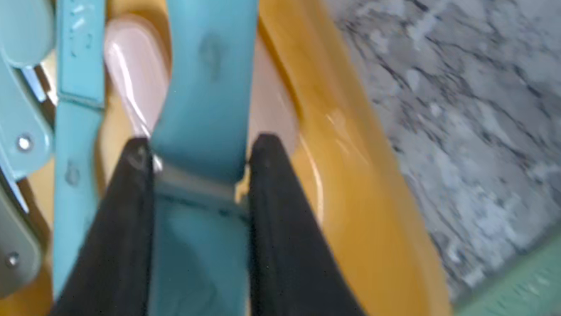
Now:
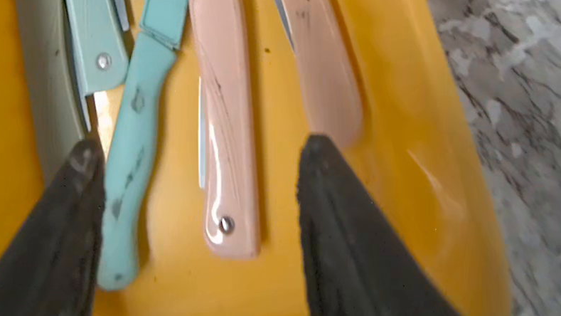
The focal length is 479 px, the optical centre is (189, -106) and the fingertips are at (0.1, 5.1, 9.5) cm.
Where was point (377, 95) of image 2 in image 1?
[305, 95]
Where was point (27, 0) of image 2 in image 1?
out of view
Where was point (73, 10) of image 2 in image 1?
out of view
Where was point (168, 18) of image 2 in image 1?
[87, 78]
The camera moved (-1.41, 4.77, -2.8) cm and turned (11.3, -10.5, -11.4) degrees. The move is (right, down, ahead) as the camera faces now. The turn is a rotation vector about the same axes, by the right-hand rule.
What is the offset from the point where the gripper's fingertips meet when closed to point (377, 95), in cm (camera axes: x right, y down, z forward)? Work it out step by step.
In image 1: (305, 95)
Lens distortion: small
Corrected for the turn = (305, 95) rotated by (-11.3, 10.5, 11.4) degrees = (362, 268)
Shift in y = 268 - 95 = 173 px
Pixels from centre = 268 - (-106) = 374 px
Depth = (focal length * move down - pixels from centre * move ahead) / shift = (479 * 4.77 - 374 * (-2.8)) / 173 = (2284.83 - (-1047.2)) / 173 = 3332.03 / 173 = 19.3 cm
Right of the camera ~ 7.5 cm
Down from the camera ~ 7.5 cm
Offset = (right, down, depth) - fingertips = (7.5, 7.5, 19.3) - (0.1, 5.1, 9.5) = (7.4, 2.4, 9.8) cm
Between the fingers? no
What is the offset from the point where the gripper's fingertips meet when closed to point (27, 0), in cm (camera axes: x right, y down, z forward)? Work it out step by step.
In image 1: out of view, so can't triangulate
Depth by eye ~ 21.2 cm
Right of the camera ~ -7.2 cm
Down from the camera ~ 4.4 cm
Offset = (right, down, depth) - fingertips = (-7.2, 4.4, 21.2) - (0.1, 5.1, 9.5) = (-7.3, -0.7, 11.7) cm
Between the fingers? no
